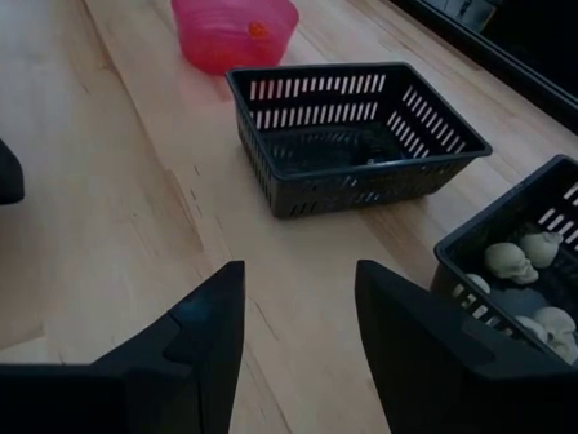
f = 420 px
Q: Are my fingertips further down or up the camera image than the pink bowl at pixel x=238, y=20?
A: Down
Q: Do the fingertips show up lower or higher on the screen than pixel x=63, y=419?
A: Higher
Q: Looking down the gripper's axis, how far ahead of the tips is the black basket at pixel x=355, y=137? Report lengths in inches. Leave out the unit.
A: 9.6
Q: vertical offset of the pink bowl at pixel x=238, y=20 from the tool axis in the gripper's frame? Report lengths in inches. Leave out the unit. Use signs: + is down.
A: -3.2
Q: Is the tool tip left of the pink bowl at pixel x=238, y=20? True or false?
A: False
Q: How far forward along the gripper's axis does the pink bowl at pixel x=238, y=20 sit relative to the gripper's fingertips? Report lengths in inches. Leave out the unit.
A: 14.8
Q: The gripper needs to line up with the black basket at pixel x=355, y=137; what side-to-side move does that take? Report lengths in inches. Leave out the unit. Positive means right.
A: +2.7
